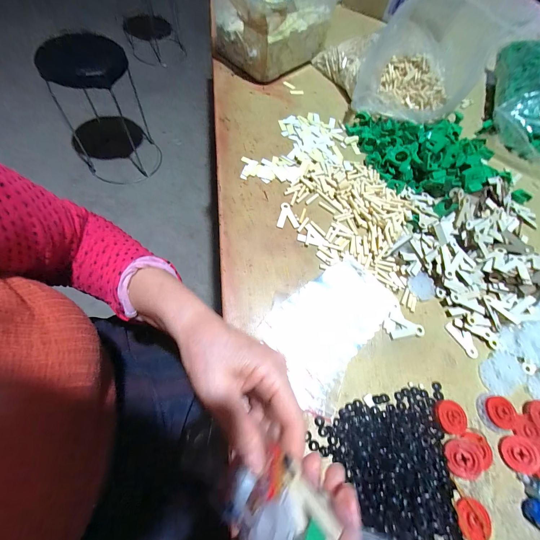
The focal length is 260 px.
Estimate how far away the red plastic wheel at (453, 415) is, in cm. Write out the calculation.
Opposite edges: (451, 400), (451, 435)
Physical span ≈ 3.7 cm
Apparent span = 435 - 400 = 35 px
Distance from the camera = focal length × physical span / apparent span = 260 × 3.7 / 35 = 27.5 cm
